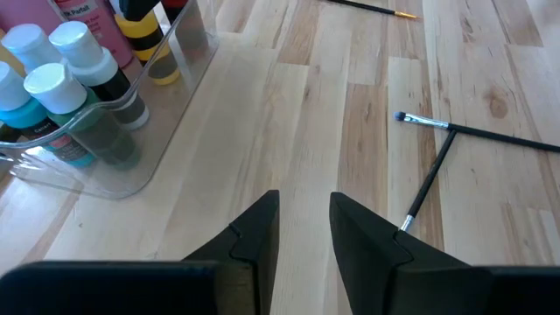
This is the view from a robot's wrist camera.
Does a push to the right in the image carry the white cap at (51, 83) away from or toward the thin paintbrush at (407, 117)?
toward
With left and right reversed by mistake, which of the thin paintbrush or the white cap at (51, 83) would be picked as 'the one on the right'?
the white cap
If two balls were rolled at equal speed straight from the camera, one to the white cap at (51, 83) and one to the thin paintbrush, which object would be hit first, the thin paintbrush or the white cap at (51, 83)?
the white cap
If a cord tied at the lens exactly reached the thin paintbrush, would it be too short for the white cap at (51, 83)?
no
